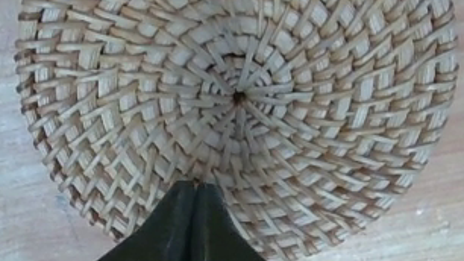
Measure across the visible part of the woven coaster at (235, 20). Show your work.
Real size ≈ 10.5 cm
Opposite edges: (21, 22), (455, 76)
Size in the image = √((455 − 21)² + (76 − 22)²) = 437 px
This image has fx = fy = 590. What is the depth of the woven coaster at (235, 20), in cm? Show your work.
Distance from the camera = focal length × real size ÷ size in the image = 590 × 10.5 ÷ 437 = 14.2 cm
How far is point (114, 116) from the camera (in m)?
0.144
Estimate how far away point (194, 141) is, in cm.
14.8
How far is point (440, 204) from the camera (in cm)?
16.4
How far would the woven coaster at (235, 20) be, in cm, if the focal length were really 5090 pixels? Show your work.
Distance from the camera = focal length × real size ÷ size in the image = 5090 × 10.5 ÷ 437 = 122.3 cm
